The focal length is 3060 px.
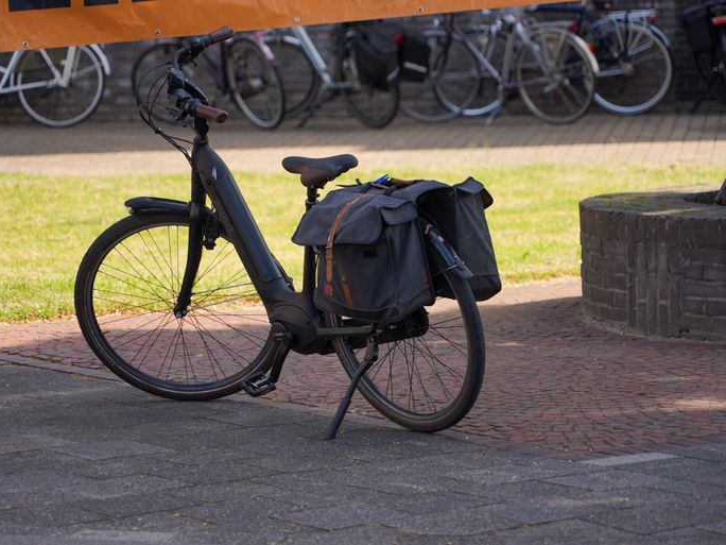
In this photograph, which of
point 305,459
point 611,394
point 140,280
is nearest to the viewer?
point 305,459

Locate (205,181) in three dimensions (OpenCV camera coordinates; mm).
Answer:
(-581, -337, 11287)

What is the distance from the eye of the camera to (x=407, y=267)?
9.88 meters

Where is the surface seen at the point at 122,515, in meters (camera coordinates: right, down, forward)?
(-0.66, 0.67, 8.46)

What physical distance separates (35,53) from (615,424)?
2393 cm

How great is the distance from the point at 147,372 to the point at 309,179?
5.90 ft

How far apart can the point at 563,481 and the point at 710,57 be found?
2369cm

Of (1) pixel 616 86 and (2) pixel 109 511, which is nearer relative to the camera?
(2) pixel 109 511

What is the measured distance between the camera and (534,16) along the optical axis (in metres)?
34.4

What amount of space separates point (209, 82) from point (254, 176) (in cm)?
1080

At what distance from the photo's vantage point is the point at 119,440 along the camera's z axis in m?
10.3

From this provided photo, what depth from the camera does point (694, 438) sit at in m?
10.1

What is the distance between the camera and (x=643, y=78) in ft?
110

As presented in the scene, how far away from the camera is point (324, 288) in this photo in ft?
33.8

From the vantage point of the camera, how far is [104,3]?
14.5 metres

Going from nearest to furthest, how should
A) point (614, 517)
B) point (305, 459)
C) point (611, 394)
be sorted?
1. point (614, 517)
2. point (305, 459)
3. point (611, 394)

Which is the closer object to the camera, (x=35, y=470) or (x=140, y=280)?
(x=35, y=470)

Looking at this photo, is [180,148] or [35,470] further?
[180,148]

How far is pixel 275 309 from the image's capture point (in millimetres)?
11054

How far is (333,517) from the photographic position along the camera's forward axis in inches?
327

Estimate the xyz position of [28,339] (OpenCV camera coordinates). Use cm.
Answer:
(-157, 31, 1432)

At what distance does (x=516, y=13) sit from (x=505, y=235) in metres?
13.3

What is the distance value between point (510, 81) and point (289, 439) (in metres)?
23.5
